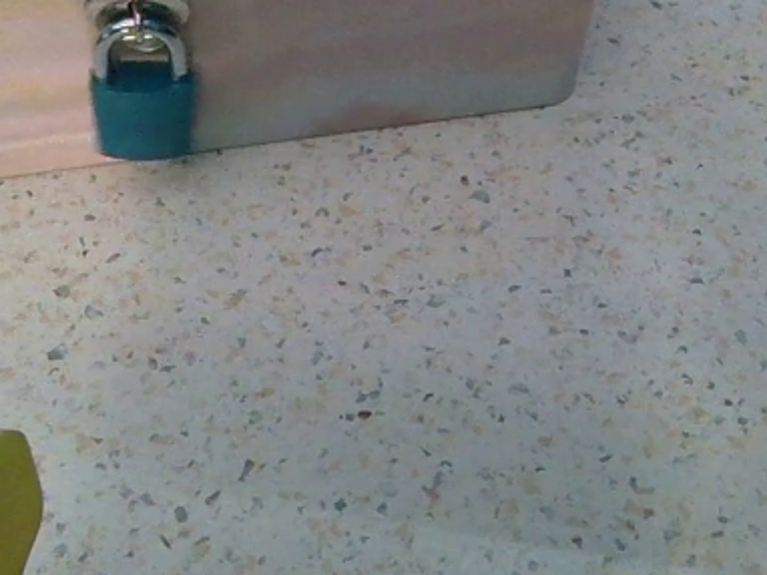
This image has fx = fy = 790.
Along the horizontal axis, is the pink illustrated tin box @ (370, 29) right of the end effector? No
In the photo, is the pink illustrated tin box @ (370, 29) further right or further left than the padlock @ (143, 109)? right
